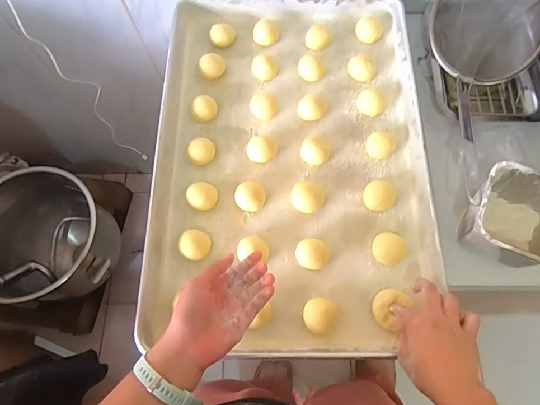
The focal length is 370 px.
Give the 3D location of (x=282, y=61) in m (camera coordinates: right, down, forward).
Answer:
(0.024, -0.251, 0.660)

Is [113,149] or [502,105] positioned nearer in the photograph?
[502,105]

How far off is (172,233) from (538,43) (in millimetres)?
666

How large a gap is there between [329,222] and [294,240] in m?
0.060

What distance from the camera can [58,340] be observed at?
43.86 inches

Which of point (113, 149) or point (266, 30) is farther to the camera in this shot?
point (113, 149)

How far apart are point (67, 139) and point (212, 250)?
0.871 meters

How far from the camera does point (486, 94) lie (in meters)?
0.633

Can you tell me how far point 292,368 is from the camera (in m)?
1.086

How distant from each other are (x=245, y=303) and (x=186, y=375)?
9.5 centimetres

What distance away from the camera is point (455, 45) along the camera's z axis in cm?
62.8

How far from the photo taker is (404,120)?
597mm

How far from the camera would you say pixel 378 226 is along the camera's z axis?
544 mm

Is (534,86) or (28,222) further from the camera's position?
(28,222)

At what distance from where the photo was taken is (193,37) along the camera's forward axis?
2.171 ft

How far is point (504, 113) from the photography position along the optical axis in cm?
57.7

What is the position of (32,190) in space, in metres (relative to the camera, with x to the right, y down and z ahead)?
(-0.649, -0.031, 1.024)

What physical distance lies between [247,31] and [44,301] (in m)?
0.956

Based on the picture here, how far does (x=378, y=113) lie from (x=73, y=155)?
1046 millimetres

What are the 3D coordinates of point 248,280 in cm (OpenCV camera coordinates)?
(-2.5, 9.1, 42.4)

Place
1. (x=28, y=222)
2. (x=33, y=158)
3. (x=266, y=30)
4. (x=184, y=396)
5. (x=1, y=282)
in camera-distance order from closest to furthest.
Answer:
(x=184, y=396)
(x=266, y=30)
(x=1, y=282)
(x=28, y=222)
(x=33, y=158)

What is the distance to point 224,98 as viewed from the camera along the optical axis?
63.1 cm

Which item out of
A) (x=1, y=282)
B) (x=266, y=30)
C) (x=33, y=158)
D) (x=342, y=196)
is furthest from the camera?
(x=33, y=158)
